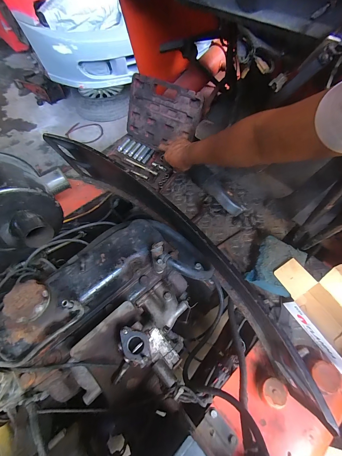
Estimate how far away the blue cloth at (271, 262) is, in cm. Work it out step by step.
Edge pixels: (288, 244), (265, 290)
Physical size ≈ 12.6 cm
Apparent size = √((288 − 265)² + (290 − 244)²) = 51 px
Focal length ≈ 210 px
Depth = focal length × physical size / apparent size = 210 × 12.6 / 51 = 51.9 cm
